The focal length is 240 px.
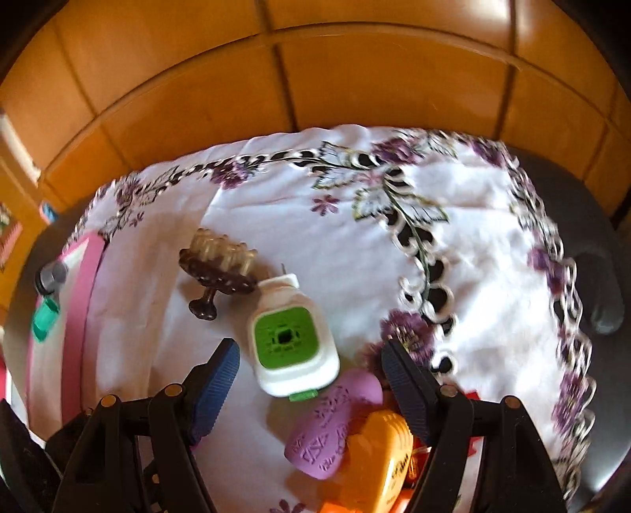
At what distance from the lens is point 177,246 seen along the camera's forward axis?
9.09 inches

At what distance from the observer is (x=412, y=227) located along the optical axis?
20.2 cm

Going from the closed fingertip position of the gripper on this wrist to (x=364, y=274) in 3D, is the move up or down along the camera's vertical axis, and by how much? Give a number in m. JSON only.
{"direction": "up", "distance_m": 0.037}

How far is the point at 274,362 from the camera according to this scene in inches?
4.91

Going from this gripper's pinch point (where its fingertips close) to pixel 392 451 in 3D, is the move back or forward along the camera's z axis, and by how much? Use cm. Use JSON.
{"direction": "back", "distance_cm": 4.0}

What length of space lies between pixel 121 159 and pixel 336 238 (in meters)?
0.53

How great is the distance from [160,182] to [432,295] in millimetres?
395

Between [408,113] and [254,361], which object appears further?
[408,113]

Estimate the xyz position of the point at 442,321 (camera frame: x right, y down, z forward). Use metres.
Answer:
(0.098, 0.034, 0.158)

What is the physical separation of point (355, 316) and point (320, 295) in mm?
32

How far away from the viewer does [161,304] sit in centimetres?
19.8

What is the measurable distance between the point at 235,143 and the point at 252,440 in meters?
0.38

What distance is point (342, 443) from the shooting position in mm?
110

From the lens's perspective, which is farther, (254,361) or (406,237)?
(406,237)

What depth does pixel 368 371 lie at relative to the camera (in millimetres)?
137

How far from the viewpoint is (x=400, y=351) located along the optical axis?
97mm

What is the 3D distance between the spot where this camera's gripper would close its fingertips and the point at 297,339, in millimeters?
8

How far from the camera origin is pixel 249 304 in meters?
0.19

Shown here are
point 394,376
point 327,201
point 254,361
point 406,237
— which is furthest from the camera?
point 327,201

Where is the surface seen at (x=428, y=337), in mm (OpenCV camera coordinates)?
(84, 44, 155)

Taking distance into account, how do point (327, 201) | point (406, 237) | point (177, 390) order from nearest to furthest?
1. point (177, 390)
2. point (406, 237)
3. point (327, 201)

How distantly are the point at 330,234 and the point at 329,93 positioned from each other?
0.852 ft

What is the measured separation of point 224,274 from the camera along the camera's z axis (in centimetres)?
15.6

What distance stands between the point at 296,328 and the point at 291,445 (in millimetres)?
72

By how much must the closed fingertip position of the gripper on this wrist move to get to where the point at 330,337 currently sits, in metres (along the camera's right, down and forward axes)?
(0.010, -0.002, 0.002)

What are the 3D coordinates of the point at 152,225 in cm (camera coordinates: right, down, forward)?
(-20.0, -6.4, 25.6)
